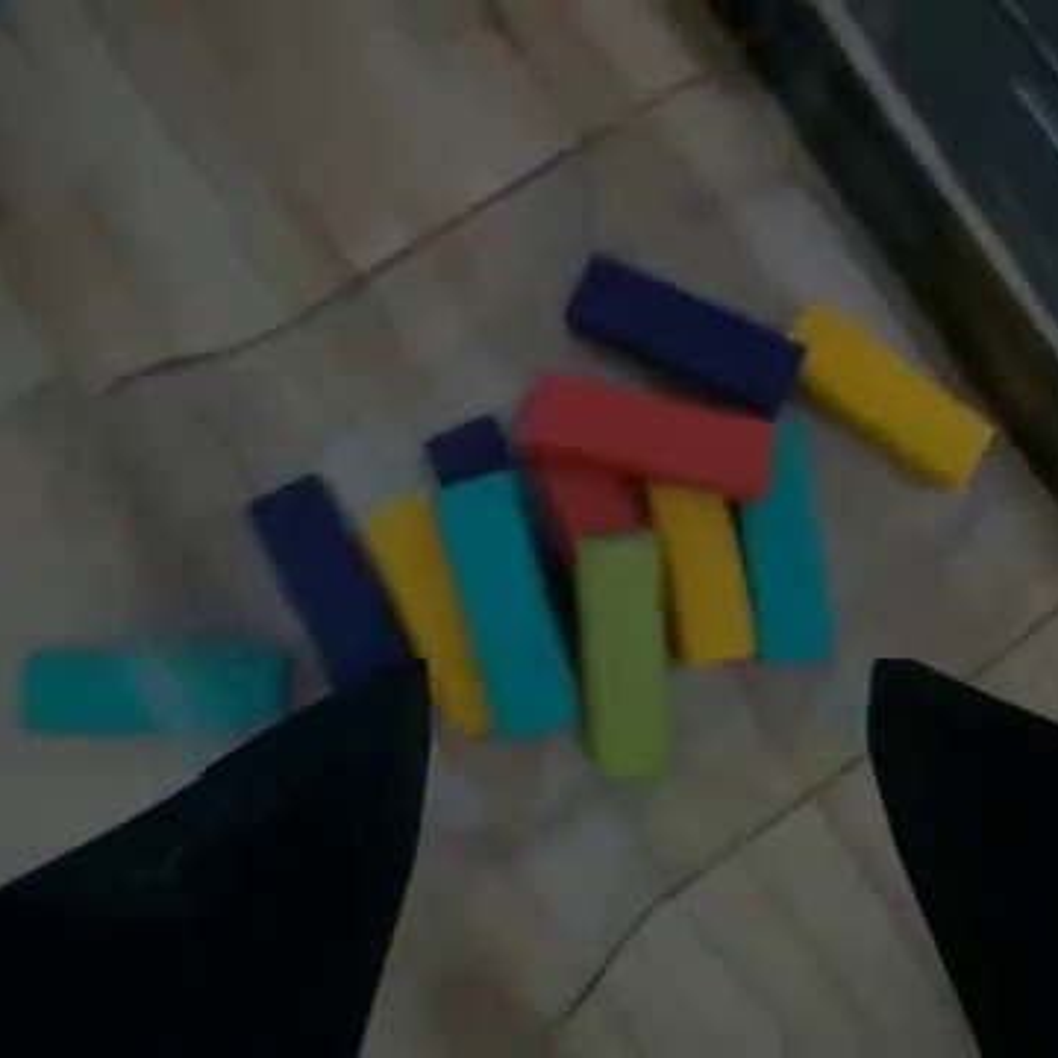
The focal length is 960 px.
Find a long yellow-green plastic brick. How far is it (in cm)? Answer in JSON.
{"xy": [868, 386], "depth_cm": 30.6}
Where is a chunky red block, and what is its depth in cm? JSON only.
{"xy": [659, 439], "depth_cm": 28.6}
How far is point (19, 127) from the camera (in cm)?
31.0
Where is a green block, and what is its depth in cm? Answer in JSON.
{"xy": [621, 562], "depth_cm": 27.8}
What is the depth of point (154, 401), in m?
0.31
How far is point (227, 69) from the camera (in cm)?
31.7
